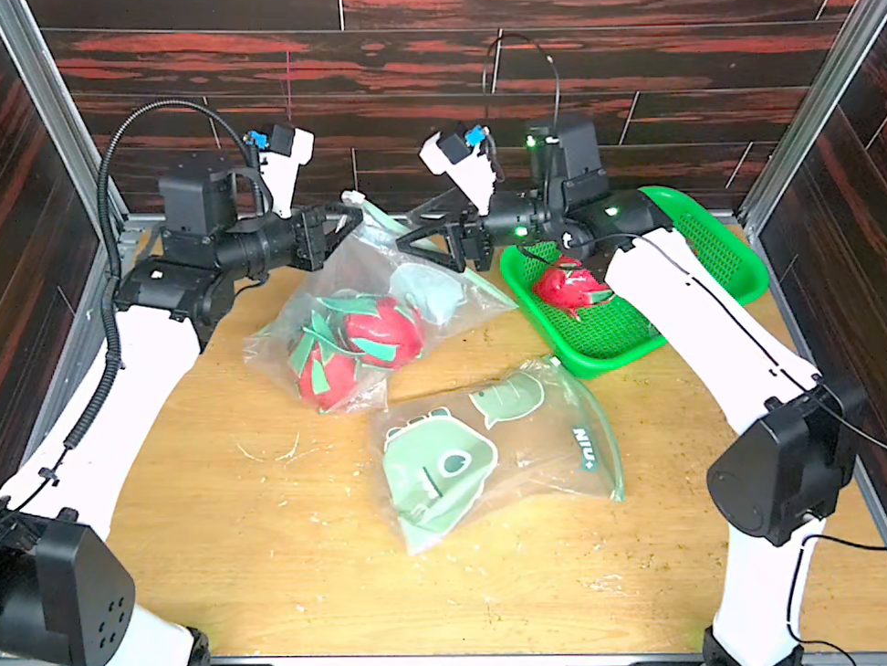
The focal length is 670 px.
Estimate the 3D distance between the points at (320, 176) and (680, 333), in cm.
77.7
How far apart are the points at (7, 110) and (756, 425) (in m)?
1.010
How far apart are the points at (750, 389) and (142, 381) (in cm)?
45.7
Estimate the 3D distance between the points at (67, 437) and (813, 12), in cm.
107.2
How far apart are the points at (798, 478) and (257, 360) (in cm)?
61.9
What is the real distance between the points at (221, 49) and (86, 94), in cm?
25.1
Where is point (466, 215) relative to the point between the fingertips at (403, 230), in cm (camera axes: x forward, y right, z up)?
-6.7, 6.5, 1.1
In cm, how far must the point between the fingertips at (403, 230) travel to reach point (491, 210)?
11.3
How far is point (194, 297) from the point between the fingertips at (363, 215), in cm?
24.7
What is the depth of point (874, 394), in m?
0.952
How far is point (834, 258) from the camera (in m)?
1.027
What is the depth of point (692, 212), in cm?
112.5
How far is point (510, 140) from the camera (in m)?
0.657
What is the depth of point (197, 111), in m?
0.659
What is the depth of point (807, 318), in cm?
111.3
